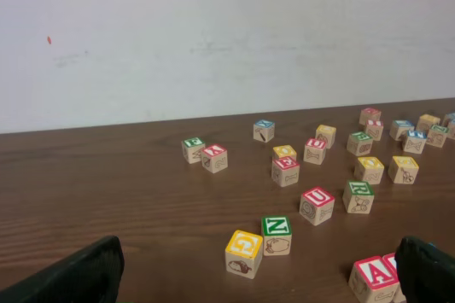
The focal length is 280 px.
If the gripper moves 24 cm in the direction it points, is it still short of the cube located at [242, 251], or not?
Nope
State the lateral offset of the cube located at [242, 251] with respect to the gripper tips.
Left: 0.5 in
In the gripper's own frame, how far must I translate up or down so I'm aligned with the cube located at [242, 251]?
Down: 5.1 in
